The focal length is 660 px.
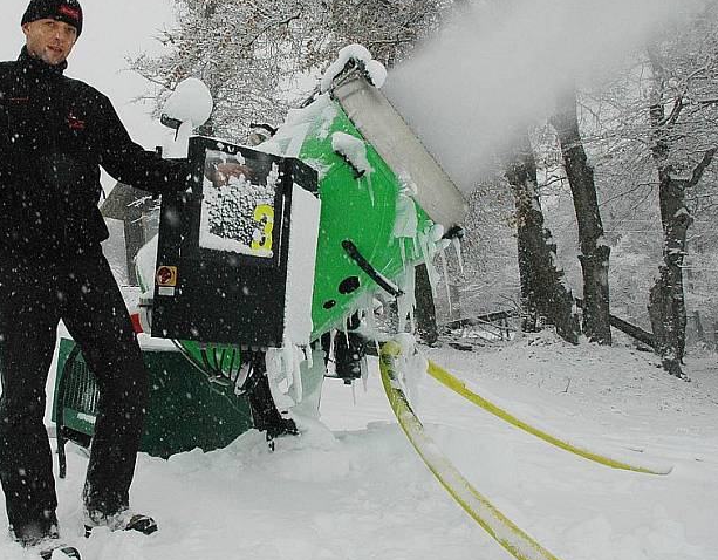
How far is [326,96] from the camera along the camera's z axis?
243 cm

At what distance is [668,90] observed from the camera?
9.06 meters

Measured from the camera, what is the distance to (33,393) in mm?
1885

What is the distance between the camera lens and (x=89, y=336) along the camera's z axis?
2.03 m

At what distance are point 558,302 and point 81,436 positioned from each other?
8311 mm

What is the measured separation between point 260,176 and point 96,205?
549 millimetres

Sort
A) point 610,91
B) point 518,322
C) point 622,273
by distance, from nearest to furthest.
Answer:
1. point 610,91
2. point 518,322
3. point 622,273

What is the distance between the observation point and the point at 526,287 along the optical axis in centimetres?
1123

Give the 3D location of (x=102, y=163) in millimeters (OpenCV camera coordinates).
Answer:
(-870, -395, 2194)

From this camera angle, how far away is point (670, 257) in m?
11.2

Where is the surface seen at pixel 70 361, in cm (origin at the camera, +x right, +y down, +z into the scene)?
(-121, 34, 274)

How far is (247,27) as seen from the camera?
31.0ft

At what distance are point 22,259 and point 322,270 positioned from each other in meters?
0.95

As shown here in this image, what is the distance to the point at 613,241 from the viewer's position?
76.0ft

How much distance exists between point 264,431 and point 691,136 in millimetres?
8459

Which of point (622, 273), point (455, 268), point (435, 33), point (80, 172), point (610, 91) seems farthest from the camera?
point (622, 273)

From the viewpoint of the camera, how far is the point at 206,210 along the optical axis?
6.61ft

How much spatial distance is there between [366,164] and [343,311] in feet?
1.76

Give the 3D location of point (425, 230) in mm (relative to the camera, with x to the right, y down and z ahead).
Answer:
(239, -179, 2379)

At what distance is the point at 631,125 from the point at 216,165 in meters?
8.41

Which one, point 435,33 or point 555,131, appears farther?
point 555,131

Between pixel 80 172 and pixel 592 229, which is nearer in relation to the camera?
pixel 80 172

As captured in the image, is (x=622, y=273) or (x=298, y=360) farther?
(x=622, y=273)
